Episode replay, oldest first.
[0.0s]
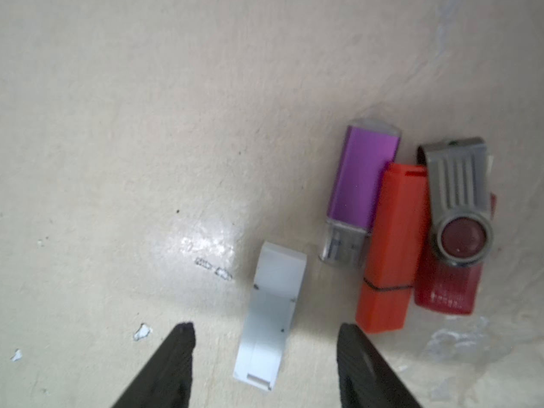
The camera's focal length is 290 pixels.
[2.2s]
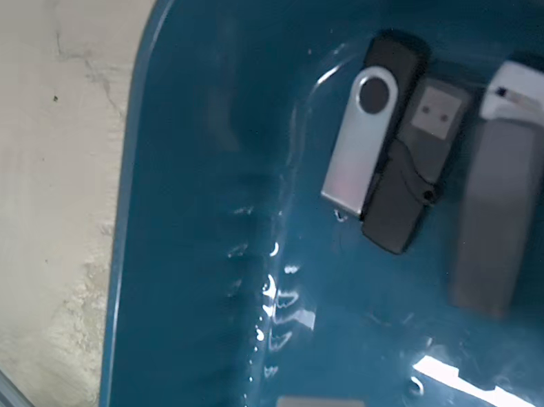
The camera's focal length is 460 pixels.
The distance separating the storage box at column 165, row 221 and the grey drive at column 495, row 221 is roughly 10.3cm.
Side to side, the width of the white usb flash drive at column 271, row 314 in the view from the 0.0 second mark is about 1.8cm.
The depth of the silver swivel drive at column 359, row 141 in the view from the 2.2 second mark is 15.5cm.
